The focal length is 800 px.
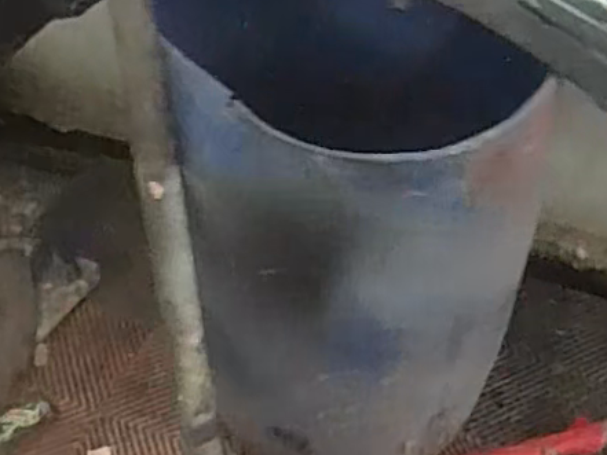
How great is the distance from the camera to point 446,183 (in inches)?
33.76

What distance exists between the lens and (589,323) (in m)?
1.72

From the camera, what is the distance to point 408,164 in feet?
2.74

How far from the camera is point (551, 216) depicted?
1.86 meters

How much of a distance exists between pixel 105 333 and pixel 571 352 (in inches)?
37.84

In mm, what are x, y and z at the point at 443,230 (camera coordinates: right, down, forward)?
(159, 3, 902)

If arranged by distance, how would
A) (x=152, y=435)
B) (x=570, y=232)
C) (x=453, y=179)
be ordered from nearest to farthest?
(x=453, y=179), (x=152, y=435), (x=570, y=232)

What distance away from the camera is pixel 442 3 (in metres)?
0.92

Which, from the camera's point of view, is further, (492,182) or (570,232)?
(570,232)

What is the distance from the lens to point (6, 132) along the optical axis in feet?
7.09

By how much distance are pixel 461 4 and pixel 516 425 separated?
94.6 centimetres

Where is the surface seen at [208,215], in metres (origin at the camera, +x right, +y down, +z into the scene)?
(-0.114, -0.017, 1.014)

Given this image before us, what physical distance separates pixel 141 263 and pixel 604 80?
124.5cm

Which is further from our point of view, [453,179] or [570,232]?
[570,232]

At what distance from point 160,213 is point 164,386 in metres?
0.72

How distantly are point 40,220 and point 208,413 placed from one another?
1.04m

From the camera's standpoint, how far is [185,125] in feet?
3.12

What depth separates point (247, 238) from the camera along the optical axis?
1.01 metres

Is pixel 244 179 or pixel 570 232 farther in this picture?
pixel 570 232

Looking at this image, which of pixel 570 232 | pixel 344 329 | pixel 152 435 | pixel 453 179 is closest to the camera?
pixel 453 179

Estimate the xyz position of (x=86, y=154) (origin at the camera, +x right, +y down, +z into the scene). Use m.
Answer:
(-0.549, -0.192, 2.153)

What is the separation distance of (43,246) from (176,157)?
1039 millimetres

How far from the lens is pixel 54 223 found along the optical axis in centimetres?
196.9
